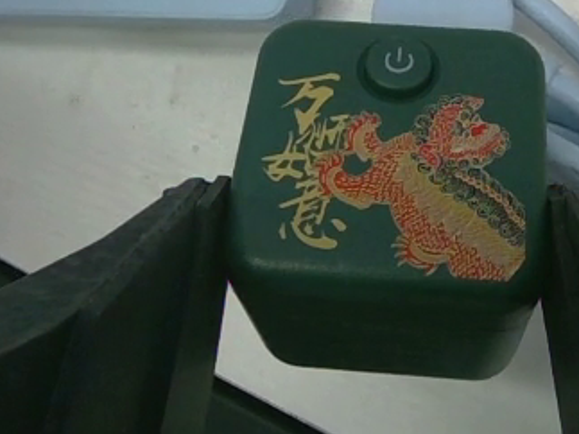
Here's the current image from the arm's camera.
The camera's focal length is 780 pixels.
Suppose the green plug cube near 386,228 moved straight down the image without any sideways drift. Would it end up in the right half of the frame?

Yes

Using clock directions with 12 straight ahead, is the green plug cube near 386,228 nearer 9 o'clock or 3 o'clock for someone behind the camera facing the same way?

3 o'clock

